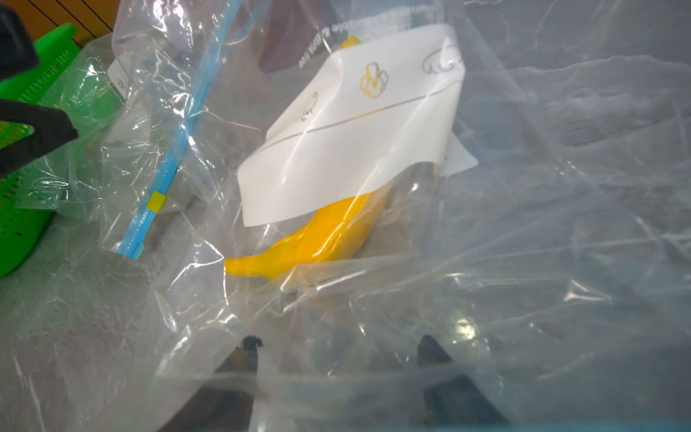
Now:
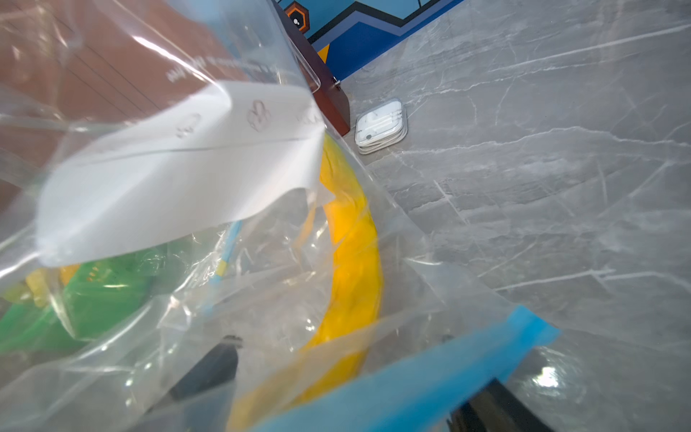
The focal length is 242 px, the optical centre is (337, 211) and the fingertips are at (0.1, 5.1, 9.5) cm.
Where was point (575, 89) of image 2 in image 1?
[642, 11]
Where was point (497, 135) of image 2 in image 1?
[537, 60]
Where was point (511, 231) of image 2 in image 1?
[557, 179]
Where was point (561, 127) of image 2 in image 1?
[625, 56]
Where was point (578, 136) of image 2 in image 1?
[647, 68]
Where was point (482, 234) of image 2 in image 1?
[517, 181]
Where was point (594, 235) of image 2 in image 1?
[670, 190]
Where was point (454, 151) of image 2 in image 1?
[478, 76]
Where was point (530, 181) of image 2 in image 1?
[583, 118]
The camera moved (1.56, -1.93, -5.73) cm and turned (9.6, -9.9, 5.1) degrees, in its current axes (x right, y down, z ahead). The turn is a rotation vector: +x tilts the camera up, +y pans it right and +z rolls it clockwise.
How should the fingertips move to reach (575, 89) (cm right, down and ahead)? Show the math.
Same point in image 1: (642, 11)
Lens distortion: small
Corrected for the turn = (642, 11) rotated by (-9.6, 9.9, -5.1) degrees = (698, 2)
Shift in x = 698 - 575 = 123 px
Pixels from centre = 698 - 337 = 361 px
Depth = (focal length * move right - pixels from centre * move ahead) / shift = (242 * 1.56 - 361 * (-5.73)) / 123 = (377.52 - (-2068.53)) / 123 = 2446.05 / 123 = 19.9 cm
Right of the camera ~ 19.6 cm
Down from the camera ~ -9.3 cm
From the fingertips = (right, down, depth) - fingertips = (19.6, -9.3, 19.9) - (0.1, 5.1, 9.5) = (19.5, -14.4, 10.4) cm
Between the fingers? no
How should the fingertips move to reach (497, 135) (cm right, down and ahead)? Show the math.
Same point in image 1: (537, 60)
Lens distortion: small
Corrected for the turn = (537, 60) rotated by (-9.6, 9.9, -5.1) degrees = (579, 73)
Shift in x = 579 - 497 = 82 px
Pixels from centre = 579 - 337 = 242 px
Depth = (focal length * move right - pixels from centre * move ahead) / shift = (242 * 1.56 - 242 * (-5.73)) / 82 = (377.52 - (-1386.66)) / 82 = 1764.18 / 82 = 21.5 cm
Right of the camera ~ 14.2 cm
Down from the camera ~ -6.3 cm
From the fingertips = (right, down, depth) - fingertips = (14.2, -6.3, 21.5) - (0.1, 5.1, 9.5) = (14.1, -11.4, 12.0) cm
Between the fingers? no
